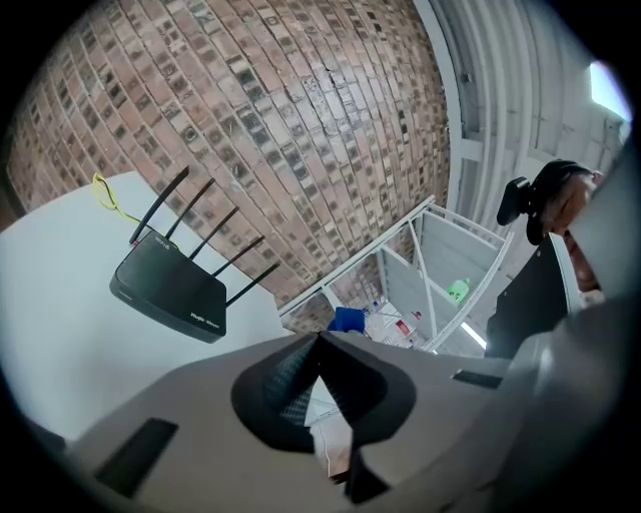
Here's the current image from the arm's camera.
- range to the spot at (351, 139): 553 mm
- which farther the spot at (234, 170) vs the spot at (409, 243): the spot at (409, 243)
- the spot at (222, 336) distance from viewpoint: 283 mm
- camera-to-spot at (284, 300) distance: 906 mm
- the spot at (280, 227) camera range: 643 mm
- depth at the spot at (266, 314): 627 mm
